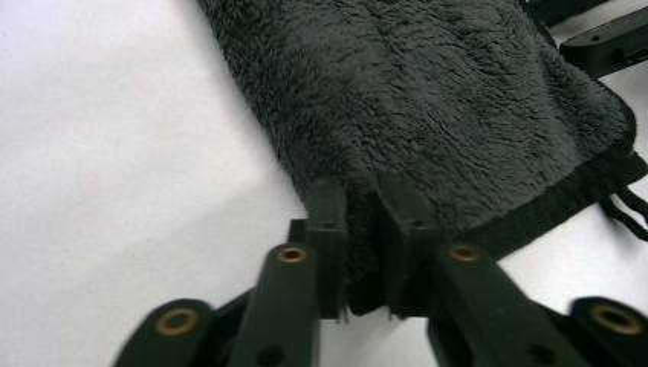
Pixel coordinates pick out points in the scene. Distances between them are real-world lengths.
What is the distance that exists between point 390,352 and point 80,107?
131 mm

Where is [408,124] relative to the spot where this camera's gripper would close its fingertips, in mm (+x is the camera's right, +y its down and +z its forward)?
(20, -28, 4)

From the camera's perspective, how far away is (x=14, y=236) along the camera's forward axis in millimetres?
94

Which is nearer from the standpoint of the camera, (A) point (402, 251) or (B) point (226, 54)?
(A) point (402, 251)

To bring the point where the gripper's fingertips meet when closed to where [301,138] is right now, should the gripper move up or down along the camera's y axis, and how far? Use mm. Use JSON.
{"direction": "up", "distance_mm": 22}

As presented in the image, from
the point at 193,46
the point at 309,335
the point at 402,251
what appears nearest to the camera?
the point at 309,335

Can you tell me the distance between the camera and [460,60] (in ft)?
0.455

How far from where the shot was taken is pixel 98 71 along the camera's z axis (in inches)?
4.61

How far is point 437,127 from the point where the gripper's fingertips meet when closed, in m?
0.043

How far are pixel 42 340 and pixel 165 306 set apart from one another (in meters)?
0.058

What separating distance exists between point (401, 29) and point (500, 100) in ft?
0.163

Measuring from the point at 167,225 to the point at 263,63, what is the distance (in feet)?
0.200

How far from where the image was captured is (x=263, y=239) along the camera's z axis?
11.0 cm

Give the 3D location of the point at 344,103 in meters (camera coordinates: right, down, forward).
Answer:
(0.007, -0.026, 0.108)

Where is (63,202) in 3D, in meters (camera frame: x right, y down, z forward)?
(-0.080, 0.006, 0.100)

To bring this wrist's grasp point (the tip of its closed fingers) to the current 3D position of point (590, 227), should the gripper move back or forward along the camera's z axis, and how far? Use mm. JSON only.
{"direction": "forward", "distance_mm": 23}

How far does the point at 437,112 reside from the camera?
125mm

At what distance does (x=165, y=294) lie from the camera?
0.321ft

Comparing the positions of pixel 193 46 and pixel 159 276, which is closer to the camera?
pixel 159 276

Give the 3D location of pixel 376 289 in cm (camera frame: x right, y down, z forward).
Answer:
(1.5, 3.0, 9.4)

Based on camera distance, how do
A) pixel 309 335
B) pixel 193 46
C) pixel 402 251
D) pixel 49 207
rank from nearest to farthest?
pixel 309 335 < pixel 402 251 < pixel 49 207 < pixel 193 46

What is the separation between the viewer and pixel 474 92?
0.134 meters

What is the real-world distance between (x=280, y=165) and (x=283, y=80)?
0.095 ft

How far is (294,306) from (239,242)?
0.057 metres

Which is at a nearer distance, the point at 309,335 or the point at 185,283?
the point at 309,335

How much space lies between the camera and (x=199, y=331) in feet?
0.178

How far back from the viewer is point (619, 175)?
13.7cm
